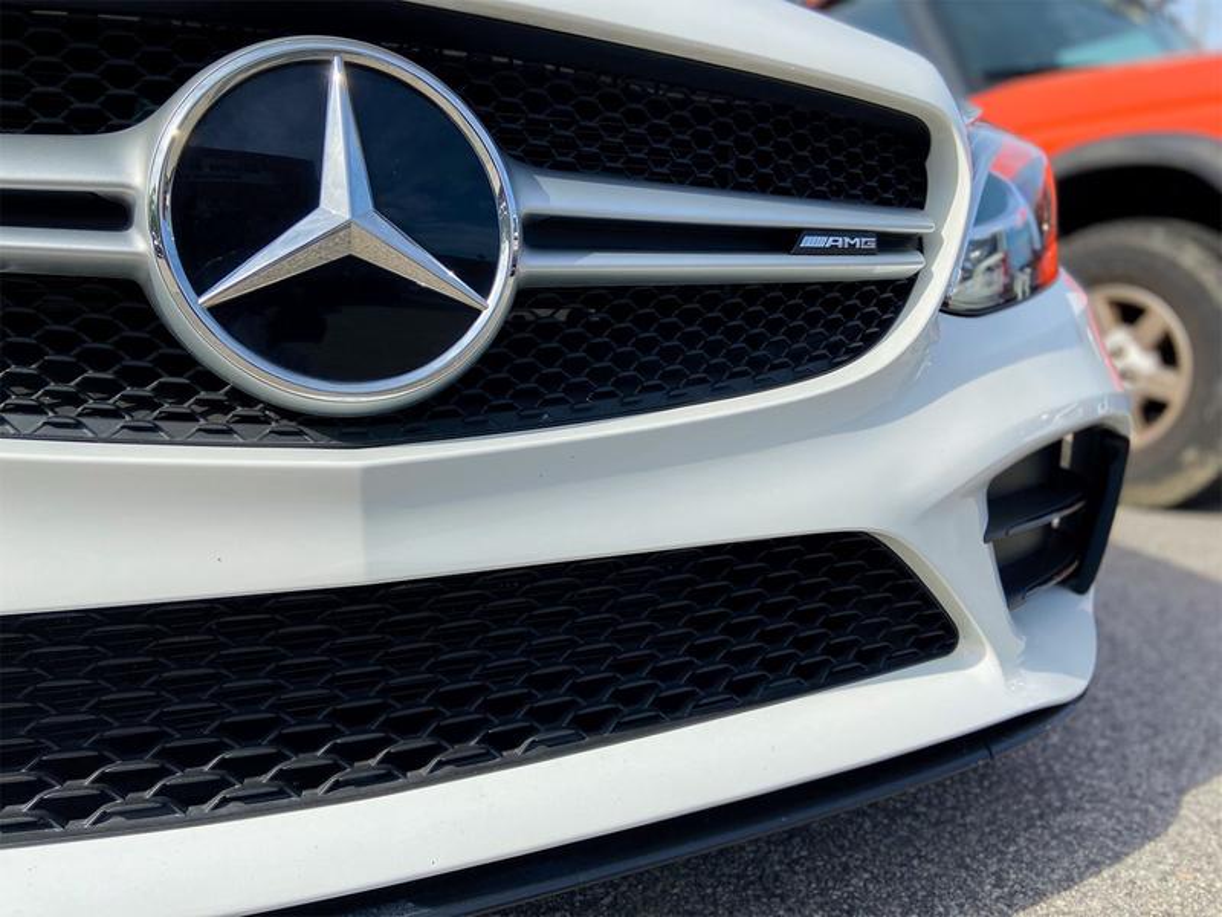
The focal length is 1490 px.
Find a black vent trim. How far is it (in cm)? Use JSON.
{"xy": [1056, 514], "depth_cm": 148.3}
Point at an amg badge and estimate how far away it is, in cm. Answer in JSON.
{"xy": [836, 243], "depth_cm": 134.6}
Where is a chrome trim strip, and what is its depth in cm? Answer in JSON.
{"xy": [695, 205], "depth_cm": 128.4}
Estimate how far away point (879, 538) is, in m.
1.361
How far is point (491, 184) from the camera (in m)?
1.173
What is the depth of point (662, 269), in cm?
126.2
